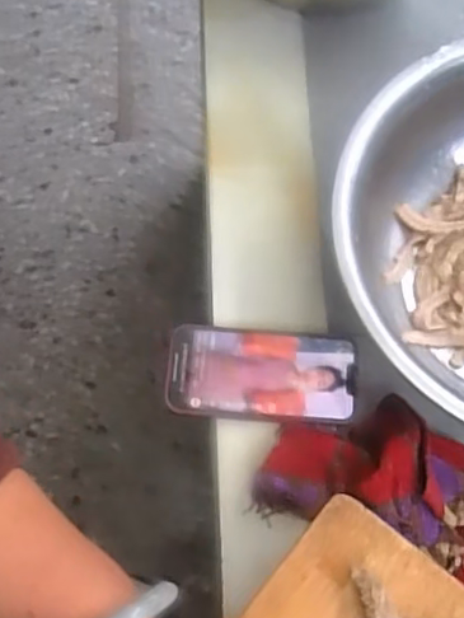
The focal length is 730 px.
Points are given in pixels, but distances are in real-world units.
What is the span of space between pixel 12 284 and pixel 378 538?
1074 mm

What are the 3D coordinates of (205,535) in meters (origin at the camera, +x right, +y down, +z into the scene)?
(-0.045, 0.383, 1.194)

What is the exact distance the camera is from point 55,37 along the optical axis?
5.303 ft

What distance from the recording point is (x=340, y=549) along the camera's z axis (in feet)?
1.500

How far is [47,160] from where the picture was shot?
4.926 ft

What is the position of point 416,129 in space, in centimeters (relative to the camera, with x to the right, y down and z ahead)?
(15.4, -14.6, 63.5)

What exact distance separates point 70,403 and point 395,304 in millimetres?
822

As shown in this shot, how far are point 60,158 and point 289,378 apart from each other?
1061 millimetres

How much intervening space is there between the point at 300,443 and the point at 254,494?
0.051 metres

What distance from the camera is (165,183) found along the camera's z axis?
4.838 feet

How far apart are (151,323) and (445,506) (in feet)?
2.964

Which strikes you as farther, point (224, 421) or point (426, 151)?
point (426, 151)

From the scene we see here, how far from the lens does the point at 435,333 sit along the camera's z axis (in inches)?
23.97

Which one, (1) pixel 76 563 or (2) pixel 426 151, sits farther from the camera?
(2) pixel 426 151

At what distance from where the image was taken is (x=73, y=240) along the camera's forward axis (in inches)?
56.35

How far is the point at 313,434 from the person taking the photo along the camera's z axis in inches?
21.52

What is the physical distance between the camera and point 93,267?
1408mm

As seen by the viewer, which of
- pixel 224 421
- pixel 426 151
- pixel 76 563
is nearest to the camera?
pixel 76 563

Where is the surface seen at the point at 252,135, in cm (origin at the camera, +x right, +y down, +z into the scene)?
(1.8, -15.1, 67.9)

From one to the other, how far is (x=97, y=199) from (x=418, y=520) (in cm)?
109.8

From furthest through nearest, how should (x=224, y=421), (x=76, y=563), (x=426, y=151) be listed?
(x=426, y=151) > (x=224, y=421) > (x=76, y=563)

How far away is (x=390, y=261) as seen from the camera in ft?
2.060
